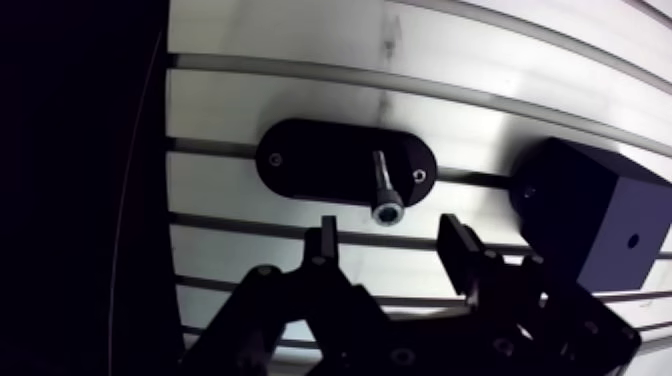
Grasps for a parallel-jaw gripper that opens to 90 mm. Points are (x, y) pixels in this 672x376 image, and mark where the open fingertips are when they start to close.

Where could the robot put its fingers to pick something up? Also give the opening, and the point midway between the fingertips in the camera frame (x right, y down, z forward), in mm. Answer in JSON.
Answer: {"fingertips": [[360, 239], [376, 122]], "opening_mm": 66, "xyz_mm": [25, -4, 200]}

